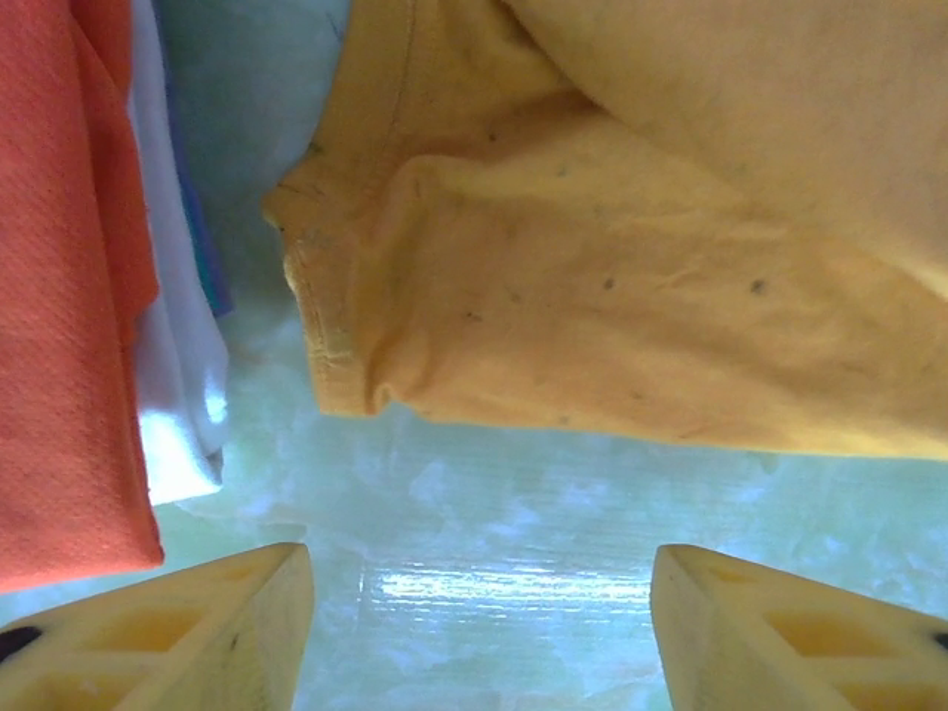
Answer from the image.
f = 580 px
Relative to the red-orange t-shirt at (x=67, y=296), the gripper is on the right.
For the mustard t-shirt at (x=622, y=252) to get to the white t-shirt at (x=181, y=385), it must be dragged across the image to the left.
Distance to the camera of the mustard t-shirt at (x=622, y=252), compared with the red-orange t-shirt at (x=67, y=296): farther.
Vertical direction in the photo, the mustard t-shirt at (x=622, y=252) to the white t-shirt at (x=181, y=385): down.
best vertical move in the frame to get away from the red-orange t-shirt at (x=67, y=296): down
